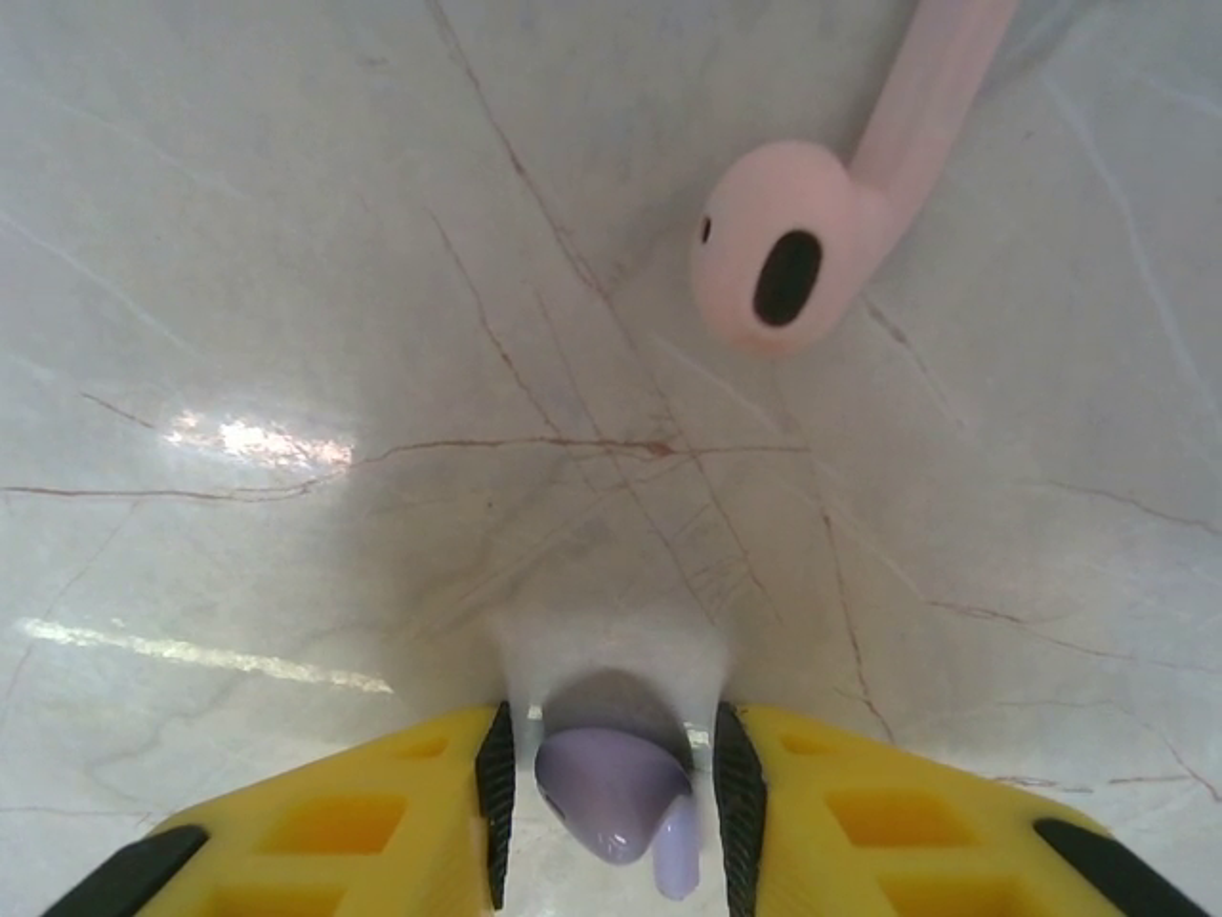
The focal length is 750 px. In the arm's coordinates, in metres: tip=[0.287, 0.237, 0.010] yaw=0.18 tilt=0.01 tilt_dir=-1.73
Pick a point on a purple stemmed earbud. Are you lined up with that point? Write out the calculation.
Purple stemmed earbud: pixel (617, 788)
Going straight down, the gripper lands at: (614, 744)
Gap right in the image ≈ 0.001 m
Gap up in the image ≈ 0.002 m
Image right, in the arm's axes = (cos(yaw), sin(yaw)) = (cos(0.18), sin(0.18)) = (0.984, 0.179)
Image up, in the arm's axes = (-sin(yaw), cos(yaw)) = (-0.179, 0.984)
Move = gap right × image right + gap up × image up = 0.001 × (0.984, 0.179) + 0.002 × (-0.179, 0.984) = (0.001, 0.002) m
New position = tip + move = (0.287, 0.237) + (0.001, 0.002) = (0.288, 0.239) m
Length of the move = √(0.001² + 0.002²) = 0.002 m
Lined up (within 0.02 m)? 0.002 < 0.02, so yes
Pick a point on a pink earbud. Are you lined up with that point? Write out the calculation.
Pink earbud: pixel (795, 230)
Going straight down, the gripper lands at: (614, 744)
Gap right in the image ≈ 0.013 m
Gap up in the image ≈ 0.065 m
Image right, in the arm's axes = (cos(yaw), sin(yaw)) = (cos(0.18), sin(0.18)) = (0.984, 0.179)
Image up, in the arm's axes = (-sin(yaw), cos(yaw)) = (-0.179, 0.984)
Move = gap right × image right + gap up × image up = 0.013 × (0.984, 0.179) + 0.065 × (-0.179, 0.984) = (0.001, 0.066) m
New position = tip + move = (0.287, 0.237) + (0.001, 0.066) = (0.288, 0.303) m
Length of the move = √(0.001² + 0.066²) = 0.066 m
Lined up (within 0.02 m)? 0.066 ≥ 0.02, so no
